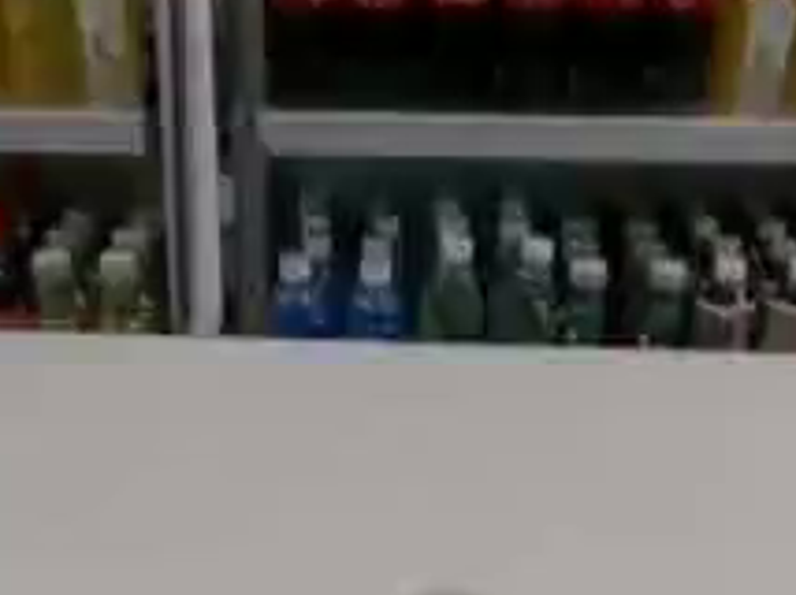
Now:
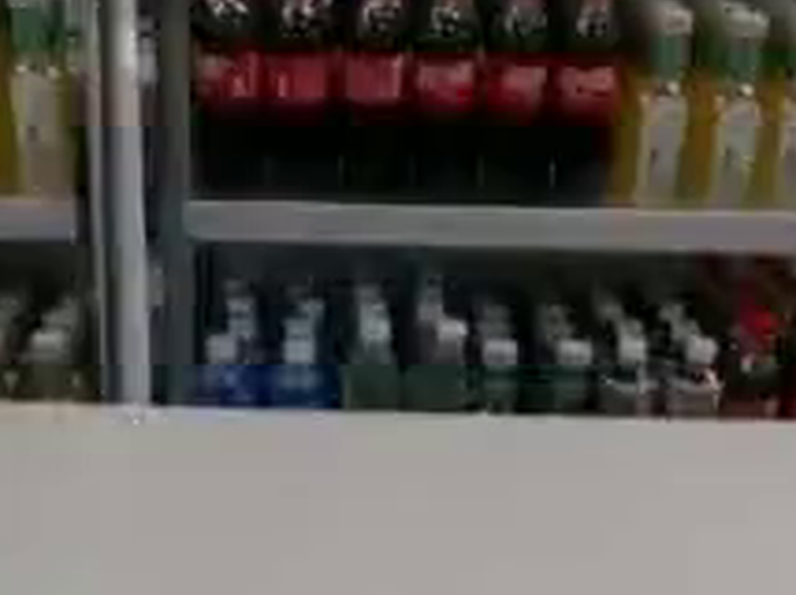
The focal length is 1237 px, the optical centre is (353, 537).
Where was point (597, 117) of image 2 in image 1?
[698, 17]
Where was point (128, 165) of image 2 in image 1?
[198, 74]
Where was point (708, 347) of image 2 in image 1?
out of view
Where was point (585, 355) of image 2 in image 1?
[679, 275]
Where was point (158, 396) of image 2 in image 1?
[229, 320]
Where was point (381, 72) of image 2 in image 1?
out of view
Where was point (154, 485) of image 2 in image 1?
[223, 426]
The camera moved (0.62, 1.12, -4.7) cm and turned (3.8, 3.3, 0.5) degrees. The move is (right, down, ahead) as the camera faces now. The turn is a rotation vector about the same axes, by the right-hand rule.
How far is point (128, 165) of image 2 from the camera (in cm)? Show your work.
In image 1: (198, 74)
Lens distortion: small
Corrected for the turn = (198, 74) rotated by (-3.8, -3.3, -0.5) degrees = (126, 163)
Shift in x = 126 - 128 = -2 px, too small to triangulate
Depth ≈ 112.8 cm
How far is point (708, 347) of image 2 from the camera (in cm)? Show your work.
In image 1: out of view, so can't triangulate
Depth ≈ 133.8 cm
